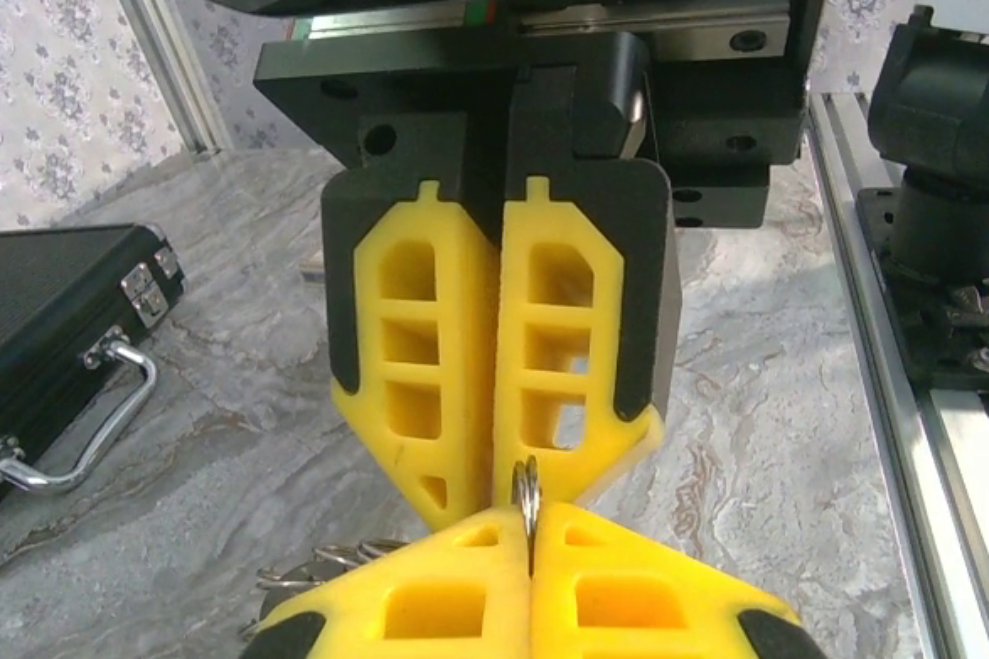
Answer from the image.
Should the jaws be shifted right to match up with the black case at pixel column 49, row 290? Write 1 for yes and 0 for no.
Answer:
0
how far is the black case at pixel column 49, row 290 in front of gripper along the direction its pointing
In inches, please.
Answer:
11.8 inches or so.
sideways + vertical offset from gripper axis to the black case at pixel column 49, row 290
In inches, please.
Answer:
Move the gripper 11.7 inches to the left and 4.0 inches down.
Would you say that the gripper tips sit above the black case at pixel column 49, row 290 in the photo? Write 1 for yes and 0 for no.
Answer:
0.
